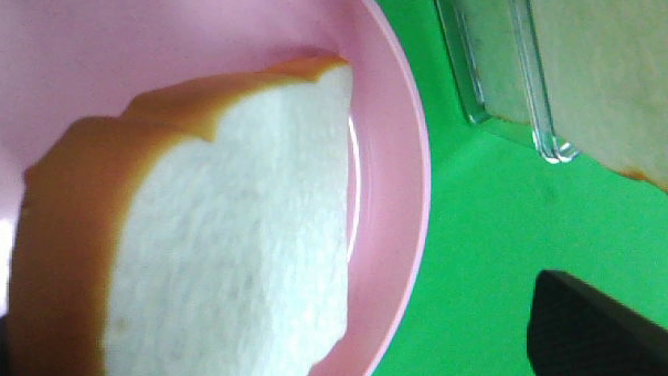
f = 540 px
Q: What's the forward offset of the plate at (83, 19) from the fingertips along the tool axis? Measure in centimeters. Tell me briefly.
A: Along the tool axis, the plate at (83, 19) sits beyond the tool tip by 6.0 centimeters.
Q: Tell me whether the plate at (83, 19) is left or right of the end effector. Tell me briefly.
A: To line up with the plate at (83, 19), the gripper must shift left.
